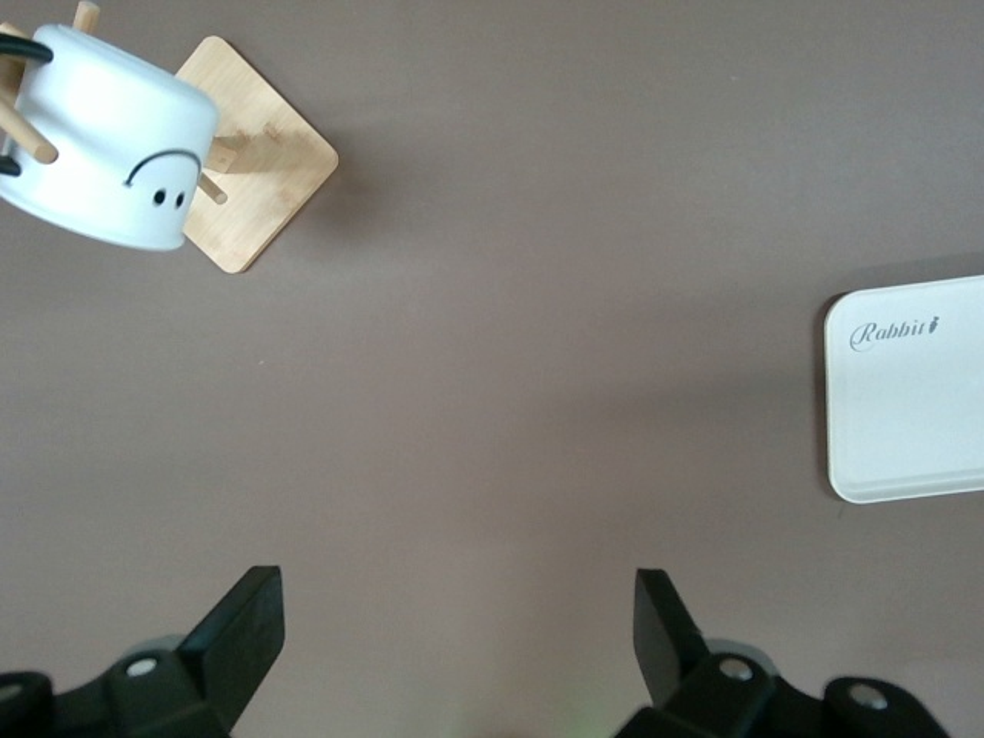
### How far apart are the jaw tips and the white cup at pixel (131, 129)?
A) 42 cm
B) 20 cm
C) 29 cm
C) 29 cm

